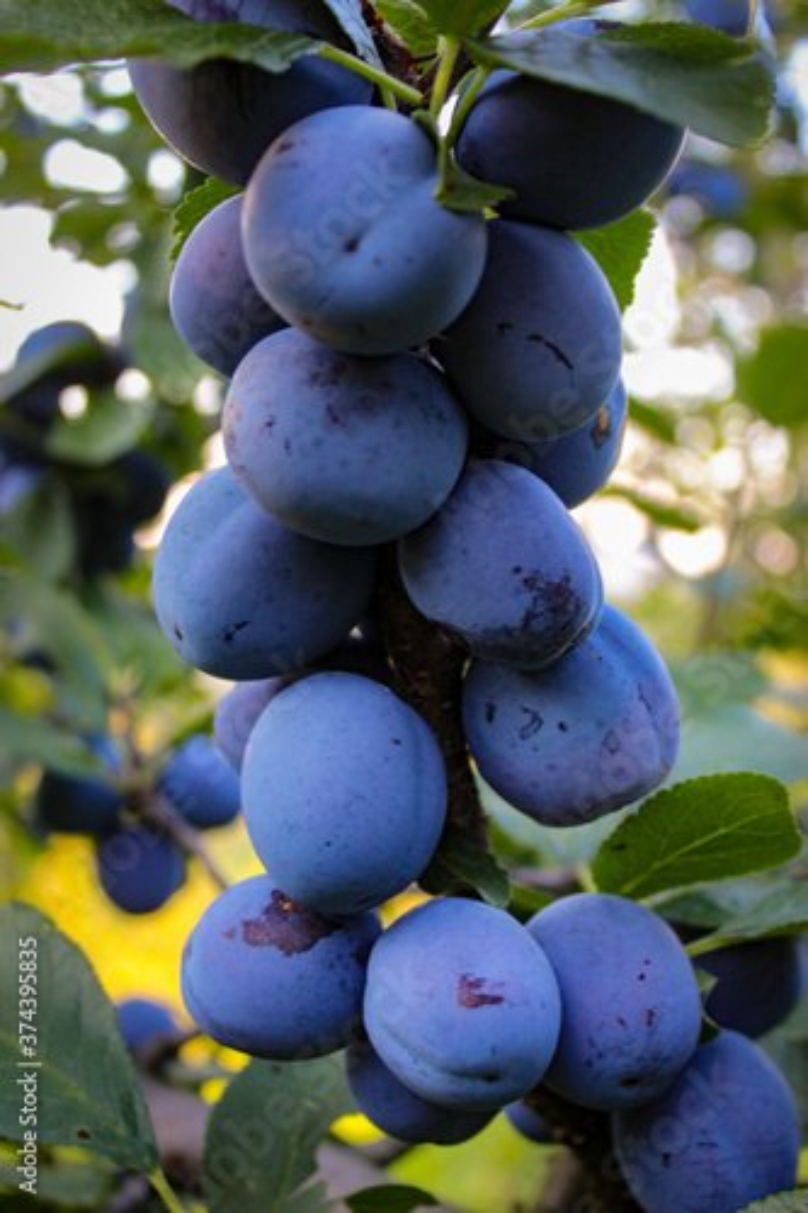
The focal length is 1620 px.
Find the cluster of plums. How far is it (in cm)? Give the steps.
Position in the image: (132, 826)
Opposite edges: (40, 828), (239, 787)
Span in the image = √((239 - 40)² + (828 - 787)²) = 203 px
Actual span ≈ 7.8 cm
Depth = focal length × actual span / span in the image = 1620 × 7.8 / 203 = 62.2 cm
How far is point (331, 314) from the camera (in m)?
0.256
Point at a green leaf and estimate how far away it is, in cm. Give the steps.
Position in the image: (651, 73)
Opposite edges: (467, 40), (772, 98)
Span in the image = √((772 - 467)² + (98 - 40)²) = 310 px
Actual span ≈ 5.0 cm
Depth = focal length × actual span / span in the image = 1620 × 5.0 / 310 = 26.1 cm
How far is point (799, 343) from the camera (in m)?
0.671
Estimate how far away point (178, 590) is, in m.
0.298
